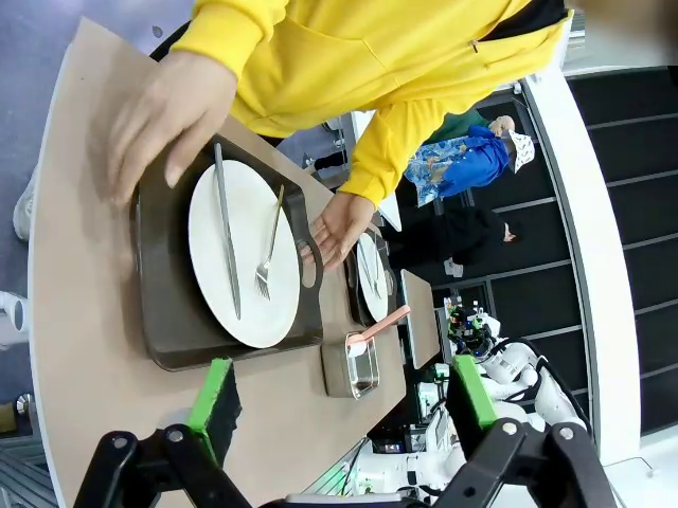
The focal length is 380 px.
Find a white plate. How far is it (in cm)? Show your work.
Pixel: (265, 323)
Endpoints: (225, 191), (270, 346)
Apparent span = √((270 − 225)² + (346 − 191)²) = 161 px
Real span ≈ 22.2 cm
Distance from the camera = focal length × real span ÷ apparent span = 380 × 22.2 ÷ 161 = 52.4 cm
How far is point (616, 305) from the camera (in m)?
2.924
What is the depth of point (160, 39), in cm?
154.3
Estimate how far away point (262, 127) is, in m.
0.713
